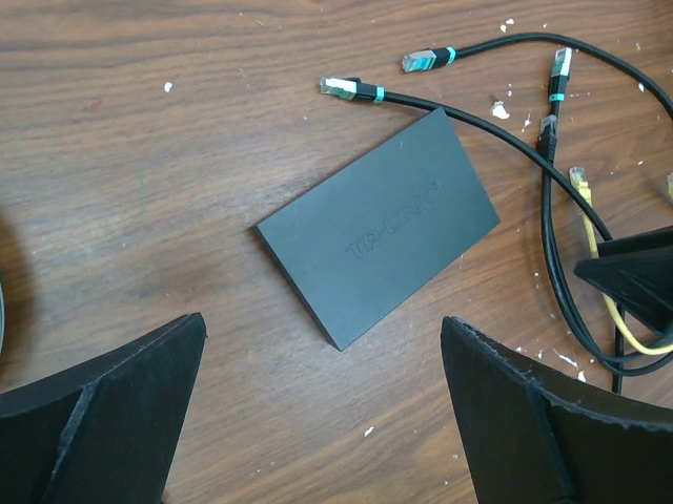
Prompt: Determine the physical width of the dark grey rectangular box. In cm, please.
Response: 9.8

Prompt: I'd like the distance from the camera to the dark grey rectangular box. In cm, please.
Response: 27.2

